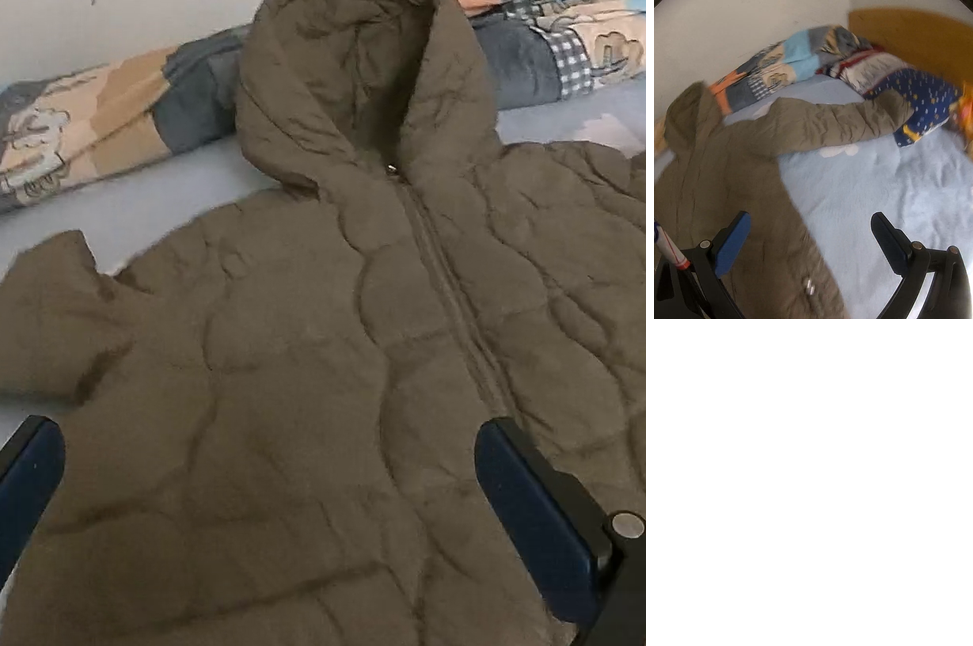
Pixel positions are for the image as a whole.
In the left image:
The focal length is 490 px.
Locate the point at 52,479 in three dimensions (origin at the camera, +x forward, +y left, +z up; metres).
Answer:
(0.095, 0.061, -0.037)

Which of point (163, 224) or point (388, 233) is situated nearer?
point (388, 233)

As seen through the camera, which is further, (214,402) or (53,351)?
(53,351)

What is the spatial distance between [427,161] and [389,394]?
0.254 metres

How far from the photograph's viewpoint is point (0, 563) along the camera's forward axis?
0.068m

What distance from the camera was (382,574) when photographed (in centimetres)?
18.3

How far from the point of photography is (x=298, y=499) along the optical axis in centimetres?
21.5

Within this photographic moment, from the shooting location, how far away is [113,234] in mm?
519

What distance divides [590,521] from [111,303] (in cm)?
32.6

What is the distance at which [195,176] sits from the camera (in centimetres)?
58.8

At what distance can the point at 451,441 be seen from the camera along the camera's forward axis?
0.728 feet

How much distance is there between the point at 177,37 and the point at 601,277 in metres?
1.037

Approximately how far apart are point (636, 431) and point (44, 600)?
0.295 metres

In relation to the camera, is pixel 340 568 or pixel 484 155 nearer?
pixel 340 568

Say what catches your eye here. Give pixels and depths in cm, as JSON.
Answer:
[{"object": "large olive-brown quilted hooded coat", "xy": [393, 423], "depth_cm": 23.4}]

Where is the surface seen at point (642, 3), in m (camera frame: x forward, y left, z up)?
(0.470, -0.475, 0.429)

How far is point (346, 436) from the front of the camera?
0.768 feet

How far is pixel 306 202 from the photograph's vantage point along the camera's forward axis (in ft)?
1.372
